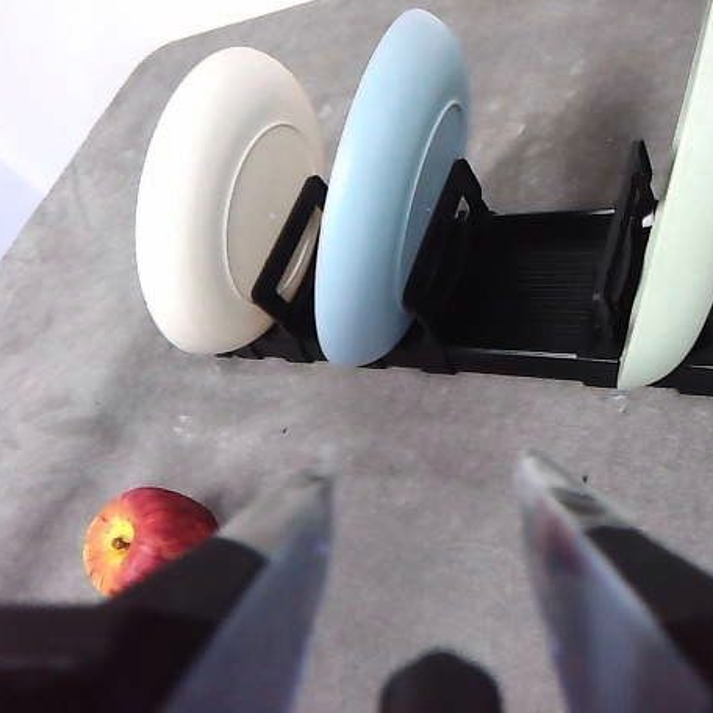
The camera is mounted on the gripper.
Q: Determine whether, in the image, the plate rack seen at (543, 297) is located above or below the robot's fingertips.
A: Above
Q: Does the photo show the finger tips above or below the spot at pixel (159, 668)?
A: Above
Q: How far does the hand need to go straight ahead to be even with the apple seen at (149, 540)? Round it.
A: Approx. 22 cm
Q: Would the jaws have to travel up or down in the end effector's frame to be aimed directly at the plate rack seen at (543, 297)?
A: Down
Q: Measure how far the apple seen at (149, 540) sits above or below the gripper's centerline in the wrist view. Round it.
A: Down 19 cm
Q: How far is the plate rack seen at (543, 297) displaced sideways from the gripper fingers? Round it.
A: Right 7 cm
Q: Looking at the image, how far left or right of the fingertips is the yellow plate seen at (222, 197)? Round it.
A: Left 12 cm
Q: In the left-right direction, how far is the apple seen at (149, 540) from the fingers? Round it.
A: Left 16 cm
